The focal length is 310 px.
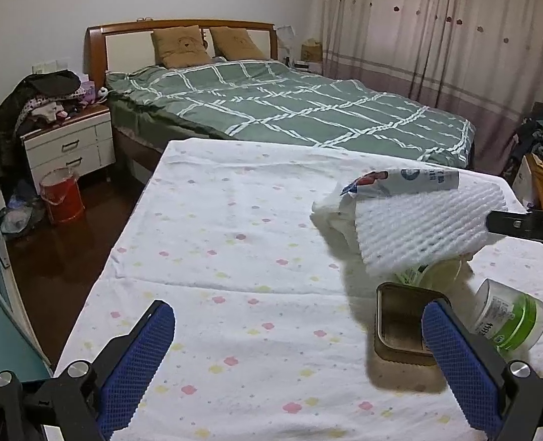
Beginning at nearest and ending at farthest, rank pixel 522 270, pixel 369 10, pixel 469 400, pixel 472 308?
pixel 469 400 < pixel 472 308 < pixel 522 270 < pixel 369 10

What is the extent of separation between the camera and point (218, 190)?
0.397 metres

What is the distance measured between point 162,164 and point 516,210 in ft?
1.990

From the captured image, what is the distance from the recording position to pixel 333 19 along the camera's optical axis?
2880 mm

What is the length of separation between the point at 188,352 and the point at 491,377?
0.200 metres

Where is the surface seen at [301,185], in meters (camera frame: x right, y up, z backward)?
(0.041, 0.050, -0.428)

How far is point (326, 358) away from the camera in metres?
0.212

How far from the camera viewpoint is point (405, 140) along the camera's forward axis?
47.30 inches

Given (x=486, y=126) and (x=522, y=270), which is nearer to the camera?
(x=522, y=270)

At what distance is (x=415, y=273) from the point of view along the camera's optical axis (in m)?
0.247

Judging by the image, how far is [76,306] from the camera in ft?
3.505

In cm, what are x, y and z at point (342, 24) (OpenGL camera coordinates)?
(75.5, 219.0, -283.8)

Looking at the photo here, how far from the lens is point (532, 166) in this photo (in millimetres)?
1367

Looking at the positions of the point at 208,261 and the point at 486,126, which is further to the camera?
the point at 486,126

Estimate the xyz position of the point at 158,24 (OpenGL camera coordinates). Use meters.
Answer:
(-0.885, 1.474, -1.867)

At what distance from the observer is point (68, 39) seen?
144.5 centimetres

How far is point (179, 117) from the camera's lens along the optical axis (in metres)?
1.279

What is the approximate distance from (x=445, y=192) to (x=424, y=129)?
57.30 inches

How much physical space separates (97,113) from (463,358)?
196.8 cm

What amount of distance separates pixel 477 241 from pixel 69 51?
91.46 inches

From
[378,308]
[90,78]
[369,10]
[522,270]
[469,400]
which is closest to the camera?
[469,400]

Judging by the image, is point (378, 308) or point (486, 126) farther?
point (486, 126)

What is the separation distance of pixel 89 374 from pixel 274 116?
4.409 ft
